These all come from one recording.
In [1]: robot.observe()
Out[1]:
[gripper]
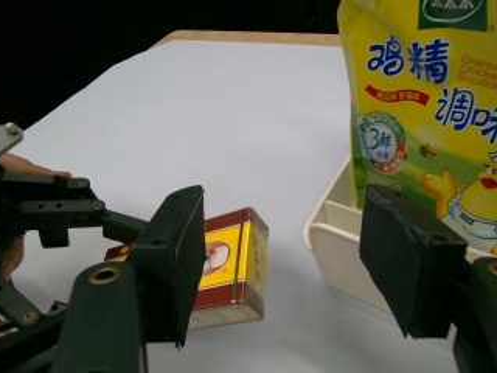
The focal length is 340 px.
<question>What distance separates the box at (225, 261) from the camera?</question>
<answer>approximately 183 millimeters</answer>
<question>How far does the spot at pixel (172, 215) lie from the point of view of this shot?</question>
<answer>approximately 81 millimeters</answer>
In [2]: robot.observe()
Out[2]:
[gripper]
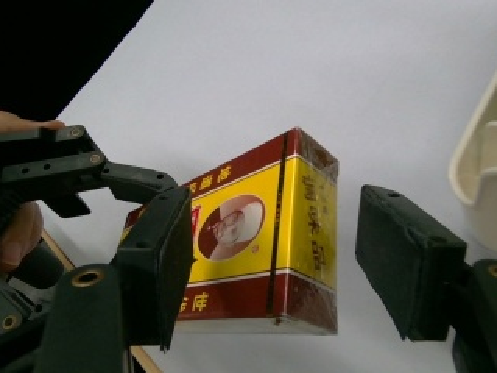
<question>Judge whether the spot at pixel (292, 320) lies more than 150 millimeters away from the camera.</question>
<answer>no</answer>
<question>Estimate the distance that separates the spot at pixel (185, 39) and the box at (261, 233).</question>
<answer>approximately 403 millimeters</answer>
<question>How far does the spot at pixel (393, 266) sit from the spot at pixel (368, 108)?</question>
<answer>approximately 196 millimeters</answer>
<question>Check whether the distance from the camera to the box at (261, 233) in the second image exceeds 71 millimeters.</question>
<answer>yes</answer>
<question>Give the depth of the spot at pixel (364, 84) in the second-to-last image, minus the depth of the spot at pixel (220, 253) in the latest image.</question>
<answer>92 millimeters</answer>
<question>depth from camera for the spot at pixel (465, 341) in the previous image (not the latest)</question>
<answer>approximately 67 millimeters</answer>
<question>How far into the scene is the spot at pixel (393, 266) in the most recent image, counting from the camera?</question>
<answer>approximately 80 millimeters</answer>
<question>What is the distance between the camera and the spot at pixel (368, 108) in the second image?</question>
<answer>approximately 251 millimeters</answer>
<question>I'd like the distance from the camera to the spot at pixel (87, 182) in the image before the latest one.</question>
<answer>approximately 237 millimeters</answer>
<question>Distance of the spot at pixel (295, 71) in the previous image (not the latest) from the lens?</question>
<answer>approximately 474 millimeters</answer>
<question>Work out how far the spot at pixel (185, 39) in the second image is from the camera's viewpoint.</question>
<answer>approximately 445 millimeters</answer>
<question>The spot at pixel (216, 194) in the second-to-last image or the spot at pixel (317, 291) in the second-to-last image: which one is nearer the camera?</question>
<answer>the spot at pixel (317, 291) in the second-to-last image</answer>
